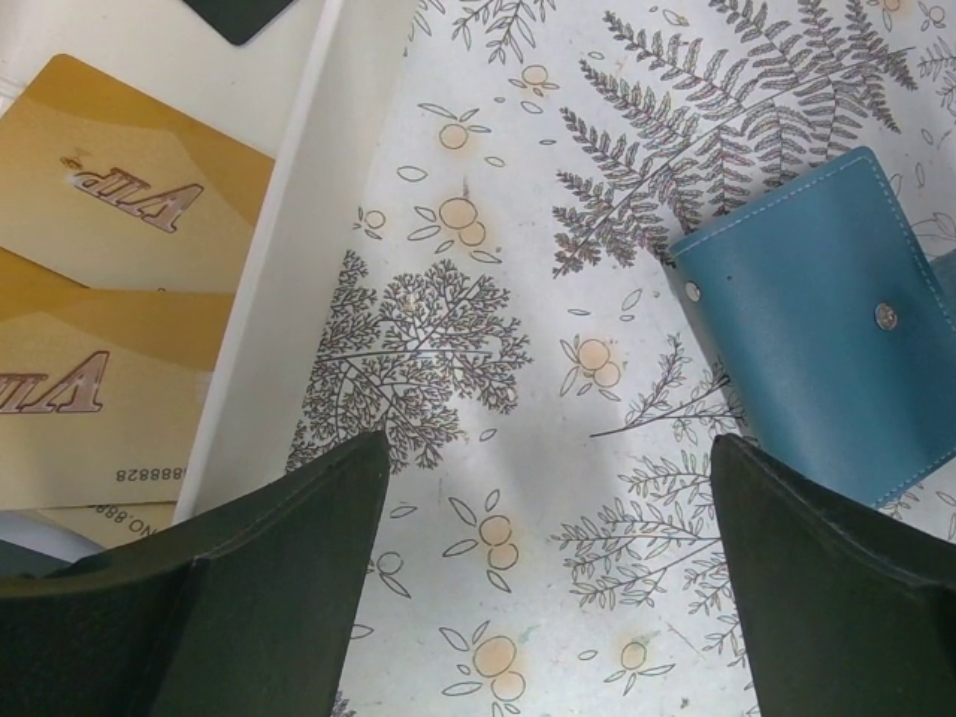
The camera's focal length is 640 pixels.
> If someone wants to set a spoon beside the orange-yellow card seen at (102, 185) on the side opposite the gripper, which side, left or right, in the camera's view should they use?
Left
> To drag the orange-yellow card seen at (102, 185) toward the middle of the image, which side of it do you hold, left or right?
Right
> Would the blue card holder seen at (823, 302) be cut away before the middle if you cropped the photo bit by bit from its left side?
No
